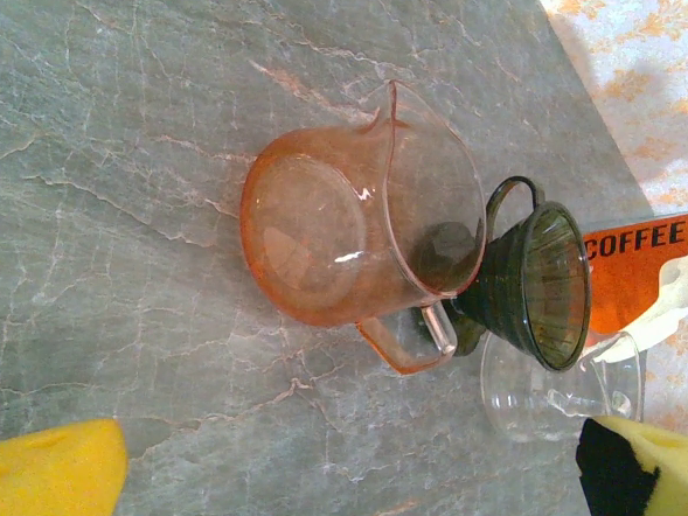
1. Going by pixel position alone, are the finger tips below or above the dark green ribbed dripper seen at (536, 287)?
Below
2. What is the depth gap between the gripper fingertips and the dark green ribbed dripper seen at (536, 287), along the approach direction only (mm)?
About 221 mm
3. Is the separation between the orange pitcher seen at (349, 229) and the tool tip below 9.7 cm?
No
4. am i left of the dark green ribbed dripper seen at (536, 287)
Yes
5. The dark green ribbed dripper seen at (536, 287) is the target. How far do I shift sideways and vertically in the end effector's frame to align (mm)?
133 mm right; 81 mm down
